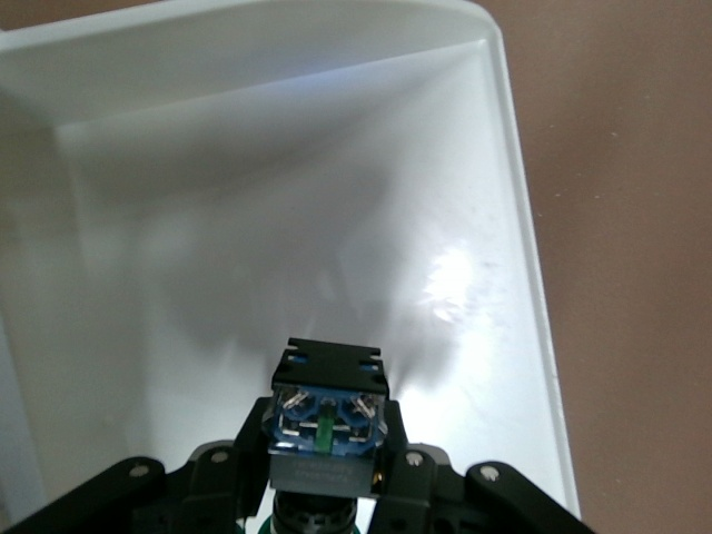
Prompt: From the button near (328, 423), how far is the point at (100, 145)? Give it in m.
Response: approximately 0.164m

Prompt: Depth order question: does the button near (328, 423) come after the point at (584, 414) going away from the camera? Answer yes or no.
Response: no

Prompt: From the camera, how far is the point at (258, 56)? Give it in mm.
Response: approximately 171mm

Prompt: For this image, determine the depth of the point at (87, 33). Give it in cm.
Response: approximately 13.3cm

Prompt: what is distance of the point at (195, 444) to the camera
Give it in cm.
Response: approximately 20.3cm

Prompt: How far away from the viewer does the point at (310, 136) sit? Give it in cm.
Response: approximately 19.7cm

